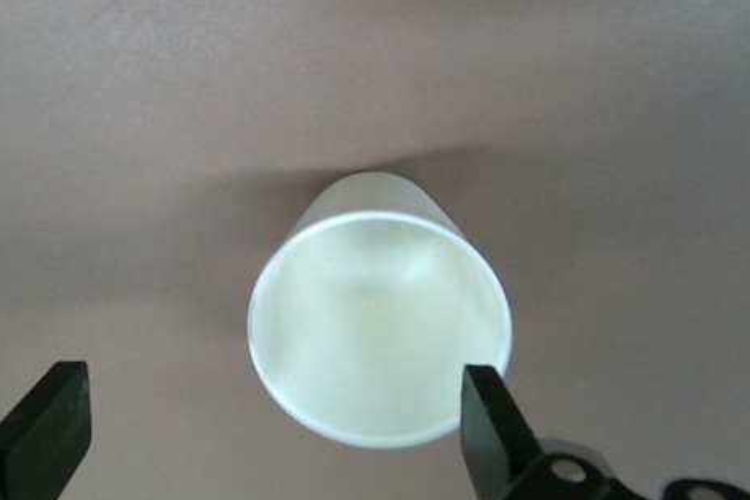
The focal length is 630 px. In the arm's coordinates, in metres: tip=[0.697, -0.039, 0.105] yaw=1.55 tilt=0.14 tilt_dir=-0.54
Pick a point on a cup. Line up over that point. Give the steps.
Cup: pixel (366, 290)
Spot straight below the gripper: (295, 310)
Gap right in the image ≈ 0.024 m
Gap up in the image ≈ -0.014 m (measured parallel to the ground, though from here the point appears above the landing spot)
Image right, in the arm's axes = (cos(yaw), sin(yaw)) = (cos(1.55), sin(1.55)) = (0.021, 1.000)
Image up, in the arm's axes = (-sin(yaw), cos(yaw)) = (-1.000, 0.021)
Move = gap right × image right + gap up × image up = 0.024 × (0.021, 1.000) + (-0.014) × (-1.000, 0.021) = (0.015, 0.024) m
Target = tip + move = (0.697, -0.039) + (0.015, 0.024) = (0.712, -0.015) m
Length of the move = √(0.015² + 0.024²) = 0.028 m
Already lined up (within 0.02 m)? 0.028 ≥ 0.02, so no
